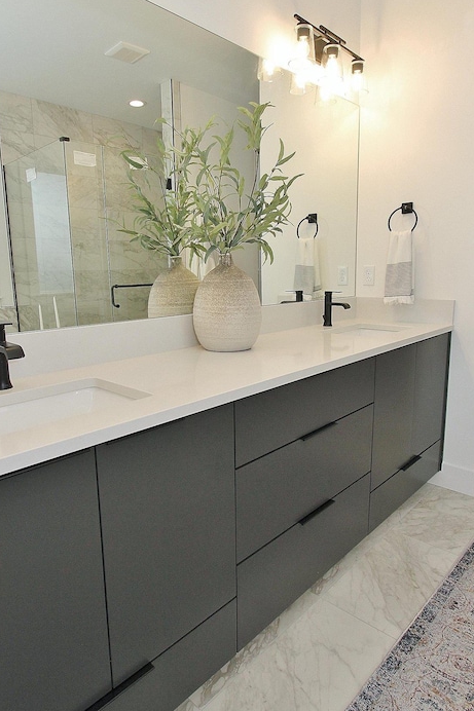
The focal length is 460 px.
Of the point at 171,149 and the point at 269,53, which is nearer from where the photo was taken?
the point at 171,149

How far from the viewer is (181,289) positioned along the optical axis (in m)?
1.70

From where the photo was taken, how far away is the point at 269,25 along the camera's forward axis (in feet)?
6.28

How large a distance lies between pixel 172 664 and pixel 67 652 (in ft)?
1.06

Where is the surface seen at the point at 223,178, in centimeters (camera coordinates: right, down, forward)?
(-5, -70, 179)

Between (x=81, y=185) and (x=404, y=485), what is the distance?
182 centimetres

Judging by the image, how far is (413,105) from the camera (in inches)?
90.5

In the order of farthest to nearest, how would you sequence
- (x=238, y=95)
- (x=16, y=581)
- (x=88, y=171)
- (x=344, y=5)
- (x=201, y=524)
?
(x=344, y=5) → (x=238, y=95) → (x=88, y=171) → (x=201, y=524) → (x=16, y=581)

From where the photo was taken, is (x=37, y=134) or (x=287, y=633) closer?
(x=37, y=134)

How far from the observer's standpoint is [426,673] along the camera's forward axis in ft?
4.41

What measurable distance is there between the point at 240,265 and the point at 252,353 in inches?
19.8

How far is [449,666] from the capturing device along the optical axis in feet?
4.49

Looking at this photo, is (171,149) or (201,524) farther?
(171,149)

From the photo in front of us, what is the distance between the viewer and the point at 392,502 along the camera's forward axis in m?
2.04

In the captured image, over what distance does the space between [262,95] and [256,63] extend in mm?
119

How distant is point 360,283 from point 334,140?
0.78 meters

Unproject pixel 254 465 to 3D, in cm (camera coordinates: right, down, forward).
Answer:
(4, 29, 123)

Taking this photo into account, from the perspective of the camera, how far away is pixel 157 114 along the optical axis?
155 centimetres

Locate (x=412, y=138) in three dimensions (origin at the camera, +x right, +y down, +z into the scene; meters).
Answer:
(0.88, -1.09, 2.32)

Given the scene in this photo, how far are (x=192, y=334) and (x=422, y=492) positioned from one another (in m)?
1.53

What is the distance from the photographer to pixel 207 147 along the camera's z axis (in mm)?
1724

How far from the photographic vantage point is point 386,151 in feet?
7.98

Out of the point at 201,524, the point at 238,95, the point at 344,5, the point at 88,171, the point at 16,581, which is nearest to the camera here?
the point at 16,581
